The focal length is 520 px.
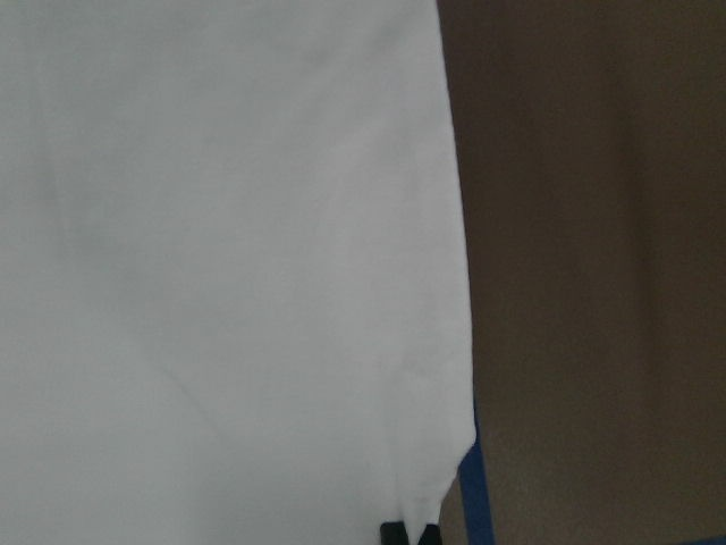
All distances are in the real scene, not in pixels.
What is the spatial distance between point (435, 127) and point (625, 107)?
66 millimetres

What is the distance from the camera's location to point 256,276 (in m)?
0.184

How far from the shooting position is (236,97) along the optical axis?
6.87 inches

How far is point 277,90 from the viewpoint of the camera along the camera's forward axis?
17.5cm

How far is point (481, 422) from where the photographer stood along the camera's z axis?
19.5 cm

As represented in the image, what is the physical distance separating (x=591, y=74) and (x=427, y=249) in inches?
3.19

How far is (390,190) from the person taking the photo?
0.182m

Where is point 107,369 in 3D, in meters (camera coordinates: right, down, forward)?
(-0.092, 0.035, 0.187)

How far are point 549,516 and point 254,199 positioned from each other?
0.163 metres

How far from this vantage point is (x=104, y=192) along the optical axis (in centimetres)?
17.8

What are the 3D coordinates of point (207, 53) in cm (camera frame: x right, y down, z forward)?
(-5.2, -7.1, 17.2)

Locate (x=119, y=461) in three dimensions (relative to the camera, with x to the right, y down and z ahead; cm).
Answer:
(-9.0, 7.0, 19.3)

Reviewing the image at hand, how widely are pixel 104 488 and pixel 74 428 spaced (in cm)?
2.6

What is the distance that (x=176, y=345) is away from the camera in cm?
18.6

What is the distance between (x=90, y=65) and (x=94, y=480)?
14.7cm

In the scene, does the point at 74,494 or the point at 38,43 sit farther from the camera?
the point at 74,494

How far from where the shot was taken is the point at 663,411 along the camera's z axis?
0.197m

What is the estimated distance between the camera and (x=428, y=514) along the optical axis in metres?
0.176

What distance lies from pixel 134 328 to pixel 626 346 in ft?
0.583

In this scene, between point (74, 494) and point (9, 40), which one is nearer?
point (9, 40)
